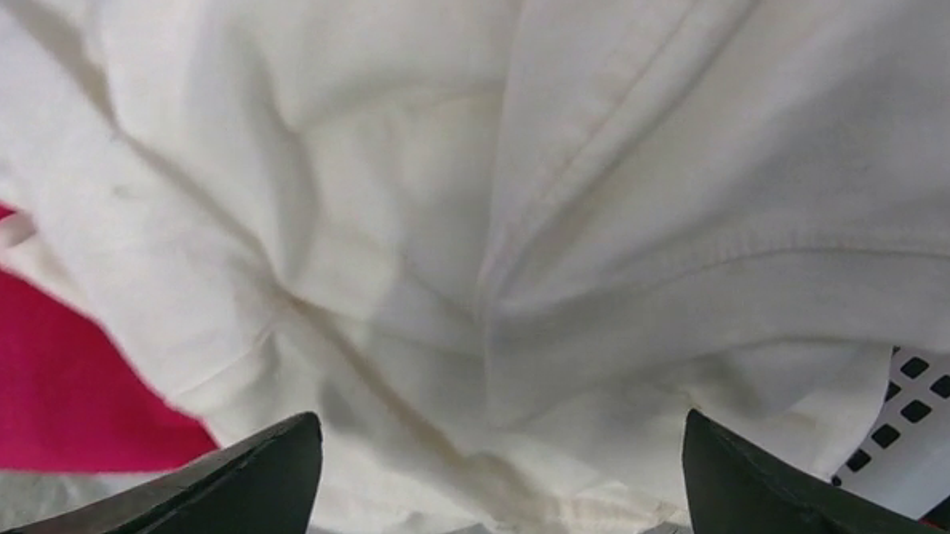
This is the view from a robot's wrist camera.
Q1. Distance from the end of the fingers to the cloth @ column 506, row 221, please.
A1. Straight-line range from the fingertips to the cloth @ column 506, row 221: 50 millimetres.

